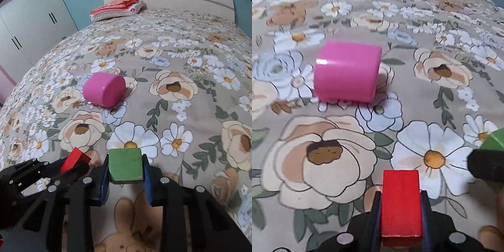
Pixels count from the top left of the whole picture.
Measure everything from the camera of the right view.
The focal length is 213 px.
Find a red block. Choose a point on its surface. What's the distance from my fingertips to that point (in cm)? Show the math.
Where the fingertips would meet: pixel (400, 203), depth ≈ 13.1 cm
Red block: pixel (401, 206), depth ≈ 10.5 cm
Ahead = object depth - fingertip depth = 10.5 - 13.1 = -2.6 cm
Right of the fingertips ≈ 0.0 cm
Down from the fingertips ≈ -0.5 cm
Distance = √(ahead² + right² + down²) = √((-2.6)² + 0.0² + (-0.5)²) = 2.6 cm
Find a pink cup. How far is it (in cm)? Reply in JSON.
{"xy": [346, 76], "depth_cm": 16.5}
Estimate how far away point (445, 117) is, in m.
0.212
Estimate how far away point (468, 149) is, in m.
0.194
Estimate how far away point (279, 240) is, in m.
0.111
